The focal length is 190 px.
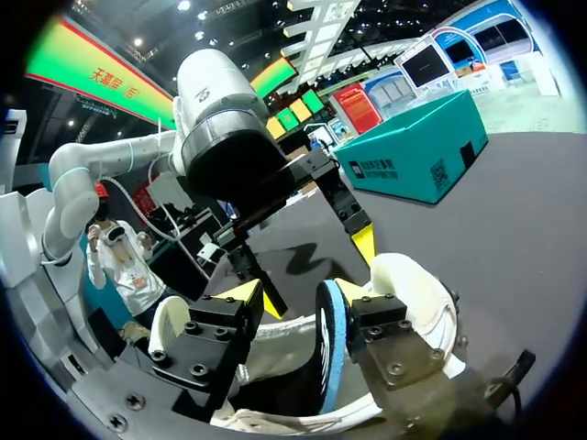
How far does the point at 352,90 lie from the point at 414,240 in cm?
782.1

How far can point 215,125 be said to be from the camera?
0.108 metres

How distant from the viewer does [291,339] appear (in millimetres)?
121

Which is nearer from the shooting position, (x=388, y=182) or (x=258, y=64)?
(x=388, y=182)

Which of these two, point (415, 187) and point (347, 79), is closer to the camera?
point (415, 187)

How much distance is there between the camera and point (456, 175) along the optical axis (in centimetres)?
27.6

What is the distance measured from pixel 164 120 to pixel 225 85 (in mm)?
7428

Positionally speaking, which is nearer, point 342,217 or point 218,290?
point 342,217

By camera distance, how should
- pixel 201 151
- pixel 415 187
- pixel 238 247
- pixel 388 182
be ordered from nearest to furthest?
pixel 201 151
pixel 238 247
pixel 415 187
pixel 388 182

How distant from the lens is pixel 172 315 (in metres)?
0.082

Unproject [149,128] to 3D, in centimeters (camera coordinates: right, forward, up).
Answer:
(-531.3, 502.8, 295.9)

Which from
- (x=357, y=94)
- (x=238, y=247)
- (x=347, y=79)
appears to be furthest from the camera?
(x=347, y=79)

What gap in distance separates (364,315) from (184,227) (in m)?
2.255

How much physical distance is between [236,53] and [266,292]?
22.835 ft

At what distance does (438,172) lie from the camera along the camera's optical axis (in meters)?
0.267

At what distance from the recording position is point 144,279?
945 millimetres

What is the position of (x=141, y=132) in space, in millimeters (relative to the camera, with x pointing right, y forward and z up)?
(-5567, 4846, 2806)

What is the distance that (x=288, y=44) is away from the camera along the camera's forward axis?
200.76 inches

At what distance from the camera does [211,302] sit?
7.7cm

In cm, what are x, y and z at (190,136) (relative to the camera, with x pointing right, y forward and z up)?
(-7.3, 11.1, 5.1)

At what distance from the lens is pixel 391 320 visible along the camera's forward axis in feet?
0.209

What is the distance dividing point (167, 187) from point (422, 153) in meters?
5.667

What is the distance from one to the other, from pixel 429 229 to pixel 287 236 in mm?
432
